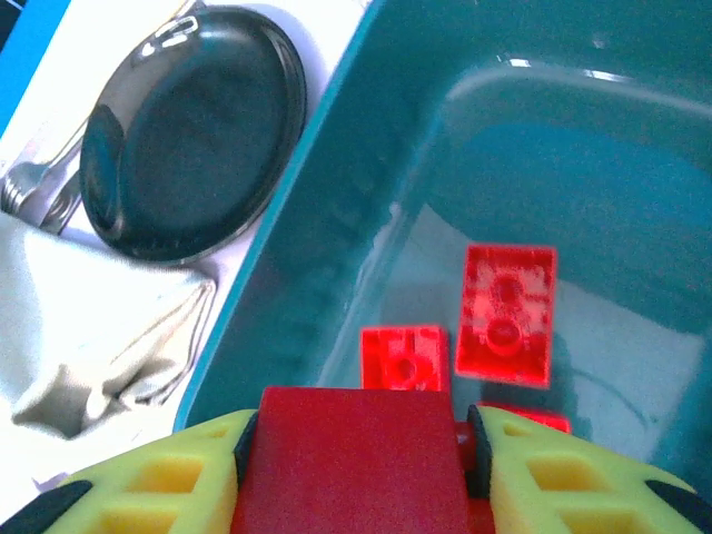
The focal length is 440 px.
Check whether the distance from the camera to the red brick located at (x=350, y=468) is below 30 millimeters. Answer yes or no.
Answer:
No.
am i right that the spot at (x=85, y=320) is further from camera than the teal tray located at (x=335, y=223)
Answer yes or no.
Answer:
Yes.
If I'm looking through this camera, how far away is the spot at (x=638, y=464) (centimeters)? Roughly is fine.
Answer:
~7 centimeters.
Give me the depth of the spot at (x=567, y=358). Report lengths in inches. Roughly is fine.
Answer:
~7 inches.
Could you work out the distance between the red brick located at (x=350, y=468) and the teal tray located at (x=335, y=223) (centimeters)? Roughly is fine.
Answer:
~12 centimeters.
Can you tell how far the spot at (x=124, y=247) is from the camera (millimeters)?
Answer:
~231 millimeters.
